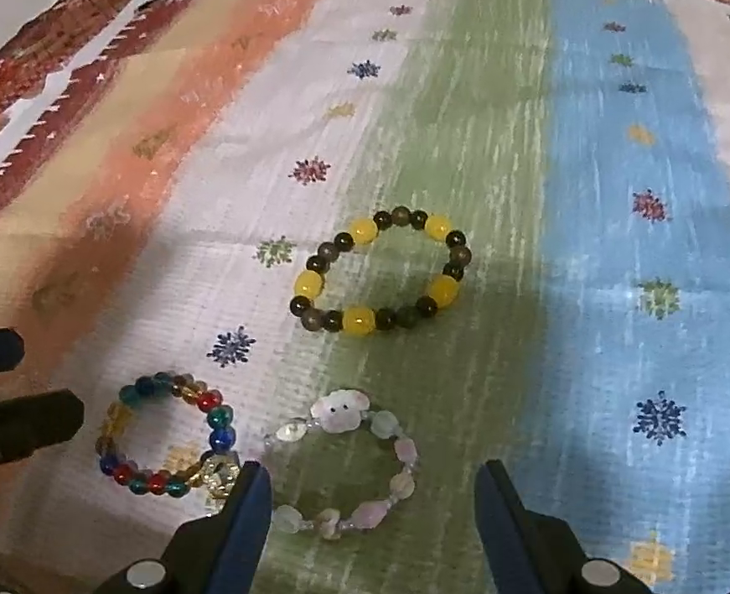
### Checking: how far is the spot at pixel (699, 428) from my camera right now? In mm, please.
174 mm

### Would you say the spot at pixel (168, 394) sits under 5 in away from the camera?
no

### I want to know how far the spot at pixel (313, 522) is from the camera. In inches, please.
7.1 in

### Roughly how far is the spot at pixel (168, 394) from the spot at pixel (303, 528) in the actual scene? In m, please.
0.091 m

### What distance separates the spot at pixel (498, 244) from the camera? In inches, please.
9.6 in

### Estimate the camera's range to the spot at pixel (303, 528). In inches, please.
7.0 in

